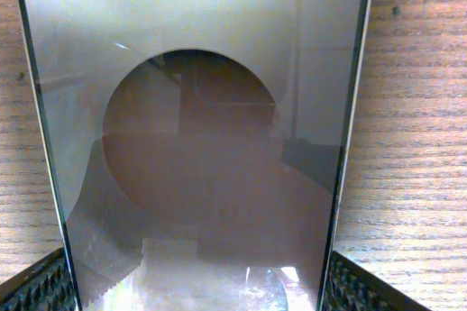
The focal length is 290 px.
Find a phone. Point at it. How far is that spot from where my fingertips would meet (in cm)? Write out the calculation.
Where the fingertips would meet: pixel (201, 266), depth ≈ 9.5 cm
Phone: pixel (196, 91), depth ≈ 7.3 cm
Ahead = object depth - fingertip depth = 7.3 - 9.5 = -2.2 cm
Right of the fingertips ≈ -0.1 cm
Down from the fingertips ≈ -5.1 cm
Total distance = √(ahead² + right² + down²) = √((-2.2)² + (-0.1)² + (-5.1)²) = 5.6 cm
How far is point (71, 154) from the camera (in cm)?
7.8
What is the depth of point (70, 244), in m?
0.087
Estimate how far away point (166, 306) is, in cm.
9.4
